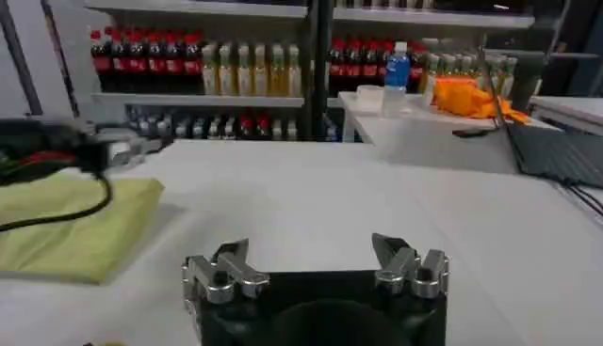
checking depth order, the flat folded cloth at [72, 226] or the spot at [310, 160] nearer the camera?
A. the spot at [310, 160]
B. the flat folded cloth at [72, 226]
B. the flat folded cloth at [72, 226]

Tell me the distance between the camera and the spot at [175, 155].
A. 27.4cm
B. 59.0cm
B. 59.0cm

The spot at [134, 106] vs the spot at [525, 236]: how much deeper into the scene is the first?
A. 67.5cm
B. 113.6cm
B. 113.6cm

